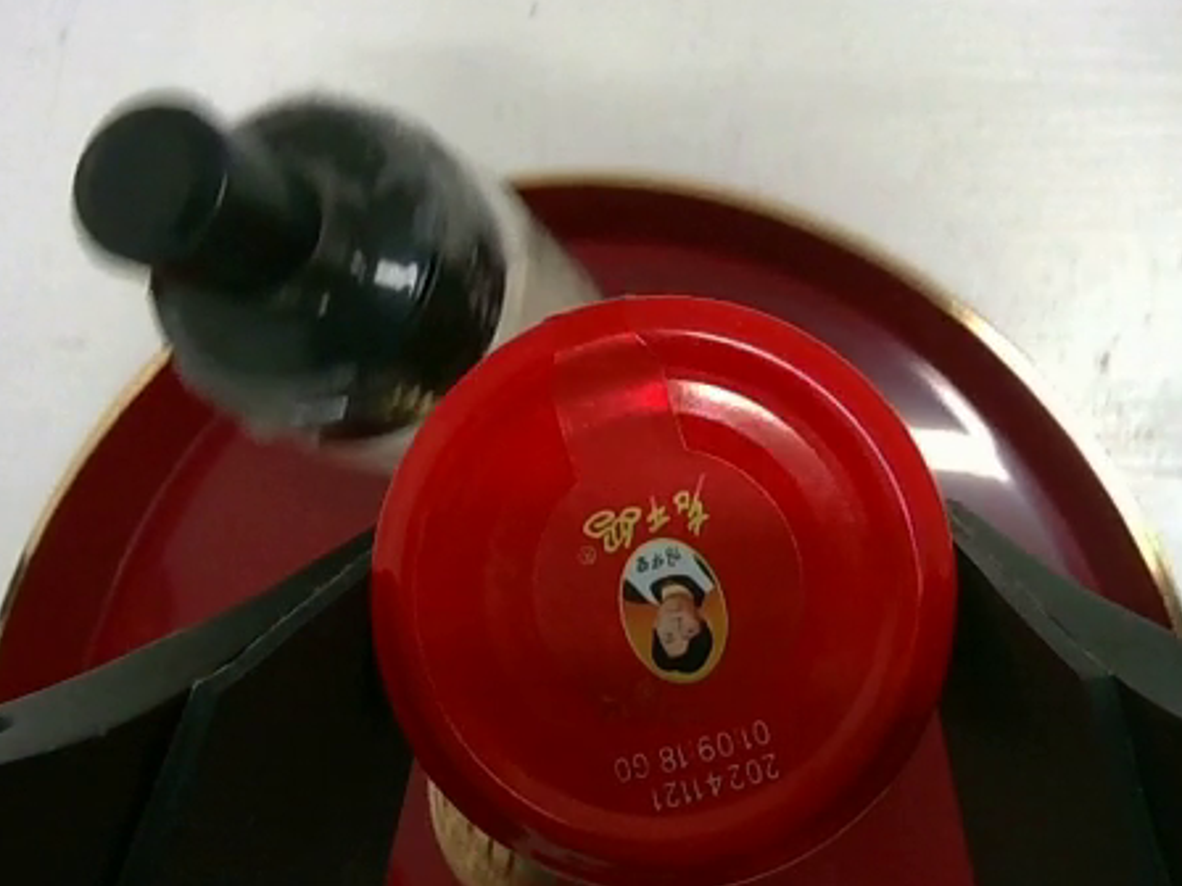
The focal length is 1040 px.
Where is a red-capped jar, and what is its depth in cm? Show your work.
Position in the image: (666, 562)
Endpoints: (375, 595), (953, 595)
Size in pixels = 953 − 375 = 578 px
Real size ≈ 6.2 cm
Distance = focal length × real size ÷ size in pixels = 1040 × 6.2 ÷ 578 = 11.2 cm
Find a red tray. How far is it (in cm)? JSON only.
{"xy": [178, 518], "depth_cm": 28.9}
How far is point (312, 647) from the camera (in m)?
0.101
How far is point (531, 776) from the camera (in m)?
0.107
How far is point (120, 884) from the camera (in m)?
0.069
